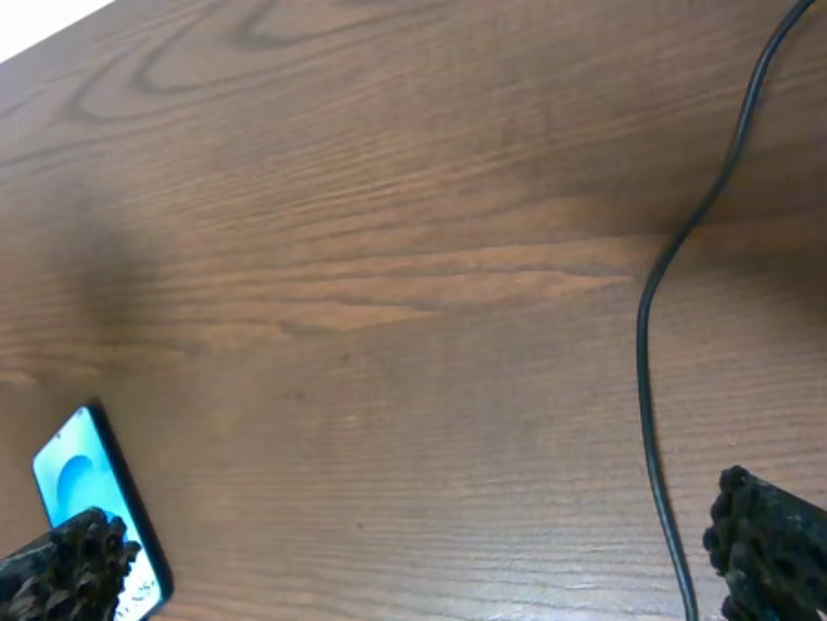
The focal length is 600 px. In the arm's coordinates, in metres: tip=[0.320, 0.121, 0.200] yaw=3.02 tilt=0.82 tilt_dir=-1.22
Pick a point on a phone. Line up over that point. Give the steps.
Phone: at (79, 468)
Where the gripper would land: (591, 516)
Error right in the picture ≈ -0.346 m
Error up in the picture ≈ 0.025 m
Picture right, in the arm's axes = (cos(yaw), sin(yaw)) = (cos(3.02), sin(3.02)) = (-0.993, 0.121)
Picture up, in the arm's axes = (-sin(yaw), cos(yaw)) = (-0.121, -0.993)
Move = error right × picture right + error up × picture up = -0.346 × (-0.993, 0.121) + 0.025 × (-0.121, -0.993) = (0.341, -0.067) m
Target = tip + move = (0.320, 0.121) + (0.341, -0.067) = (0.661, 0.054) m
Distance to move = √(0.341² + (-0.067)²) = 0.348 m
Lined up before moving (within 0.02 m)? 0.348 ≥ 0.02, so no
